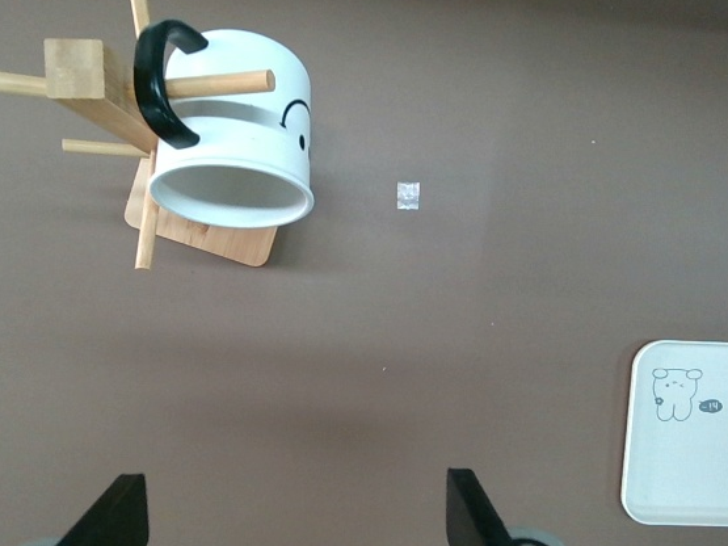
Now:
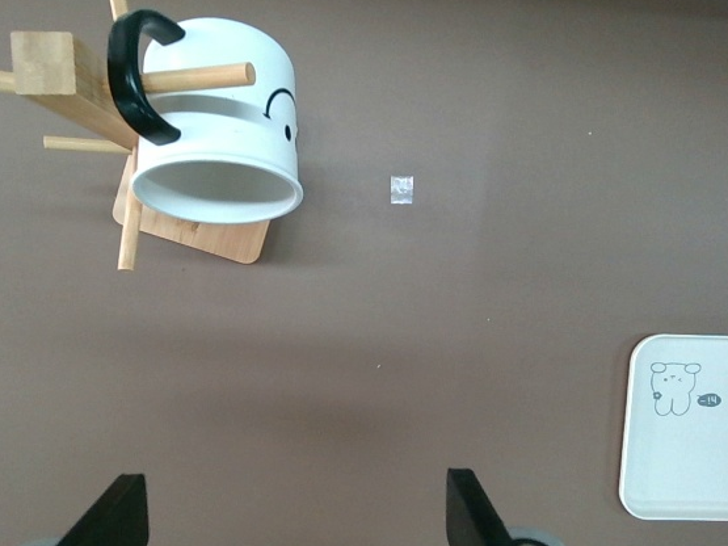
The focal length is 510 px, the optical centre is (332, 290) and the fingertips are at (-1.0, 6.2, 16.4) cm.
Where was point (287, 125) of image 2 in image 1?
[302, 135]
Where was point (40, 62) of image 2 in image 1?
[71, 68]
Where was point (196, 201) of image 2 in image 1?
[209, 205]
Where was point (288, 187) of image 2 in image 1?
[300, 194]
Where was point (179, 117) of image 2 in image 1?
[198, 122]
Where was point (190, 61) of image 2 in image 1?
[212, 67]
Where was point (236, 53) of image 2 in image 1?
[257, 62]
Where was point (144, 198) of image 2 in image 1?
[161, 201]
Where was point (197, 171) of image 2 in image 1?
[212, 175]
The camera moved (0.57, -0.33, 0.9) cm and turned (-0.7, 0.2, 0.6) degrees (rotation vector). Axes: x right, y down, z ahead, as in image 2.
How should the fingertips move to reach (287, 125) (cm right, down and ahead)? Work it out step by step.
Same point in image 1: (302, 135)
Lens distortion: small
Corrected for the turn = (302, 135) rotated by (0.7, -0.2, -0.6) degrees = (298, 128)
Disparity in x = 298 − 287 = 11 px
Pixels from centre = 298 − 332 = -34 px
Depth = (focal length × move right − pixels from centre × move ahead) / disparity = (510 × 0.57 − (-34) × 0.9) / 11 = (290.7 − (-30.6)) / 11 = 321.3 / 11 = 29.2 cm
Right of the camera = (x − centre x) × depth / focal length = (287 − 332) × 29.2 / 510 = -2.6 cm
Down from the camera = (y − centre y) × depth / focal length = (125 − 290) × 29.2 / 510 = -9.4 cm
Offset = (right, down, depth) − fingertips = (-2.6, -9.4, 29.2) − (-1.0, 6.2, 16.4) = (-1.6, -15.6, 12.8) cm
Between the fingers? no
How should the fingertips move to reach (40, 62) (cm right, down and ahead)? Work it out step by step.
Same point in image 1: (71, 68)
Lens distortion: small
Corrected for the turn = (71, 68) rotated by (0.7, -0.2, -0.6) degrees = (65, 63)
Disparity in x = 65 − 40 = 25 px
Pixels from centre = 65 − 332 = -267 px
Depth = (focal length × move right − pixels from centre × move ahead) / disparity = (510 × 0.57 − (-267) × 0.9) / 25 = (290.7 − (-240.3)) / 25 = 531 / 25 = 21.2 cm
Right of the camera ≈ -12.3 cm
Down from the camera ≈ -9.6 cm
Offset = (right, down, depth) − fingertips = (-12.3, -9.6, 21.2) − (-1.0, 6.2, 16.4) = (-11.3, -15.8, 4.8) cm
Between the fingers? no
